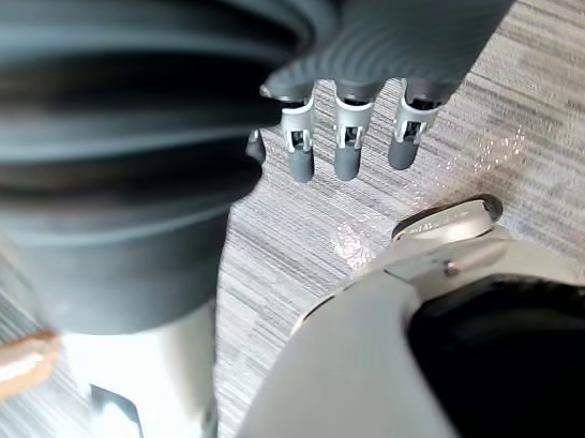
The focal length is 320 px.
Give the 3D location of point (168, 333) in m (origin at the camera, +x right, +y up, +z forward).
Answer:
(-0.028, -0.026, 0.075)

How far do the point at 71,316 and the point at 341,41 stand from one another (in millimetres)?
84

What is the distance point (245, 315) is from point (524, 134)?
59.6 cm

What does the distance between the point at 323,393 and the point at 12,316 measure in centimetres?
105.8

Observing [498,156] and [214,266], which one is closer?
[214,266]

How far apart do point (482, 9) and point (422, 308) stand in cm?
13.5

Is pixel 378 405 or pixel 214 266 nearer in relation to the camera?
pixel 214 266

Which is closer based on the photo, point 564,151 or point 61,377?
point 564,151

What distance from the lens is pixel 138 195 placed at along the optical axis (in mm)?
56

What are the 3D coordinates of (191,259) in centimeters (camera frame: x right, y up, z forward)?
(-2.2, -0.9, 7.0)

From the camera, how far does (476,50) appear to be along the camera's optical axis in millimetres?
84

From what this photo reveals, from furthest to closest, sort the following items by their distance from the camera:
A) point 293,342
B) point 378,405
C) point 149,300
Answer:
point 293,342
point 378,405
point 149,300

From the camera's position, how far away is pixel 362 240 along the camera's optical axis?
58.7 centimetres

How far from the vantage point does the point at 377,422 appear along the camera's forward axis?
0.347 feet

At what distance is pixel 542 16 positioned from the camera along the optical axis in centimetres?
47.8

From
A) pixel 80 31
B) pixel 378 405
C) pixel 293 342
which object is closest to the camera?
pixel 80 31

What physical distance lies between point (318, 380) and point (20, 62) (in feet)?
0.420

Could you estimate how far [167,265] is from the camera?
6.7 cm

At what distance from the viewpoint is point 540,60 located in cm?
48.1

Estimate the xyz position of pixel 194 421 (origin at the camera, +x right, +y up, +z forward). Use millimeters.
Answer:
(-28, -59, 95)

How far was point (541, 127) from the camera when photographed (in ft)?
1.593

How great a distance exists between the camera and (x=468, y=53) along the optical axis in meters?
0.084

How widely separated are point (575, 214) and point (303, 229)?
43.7 cm
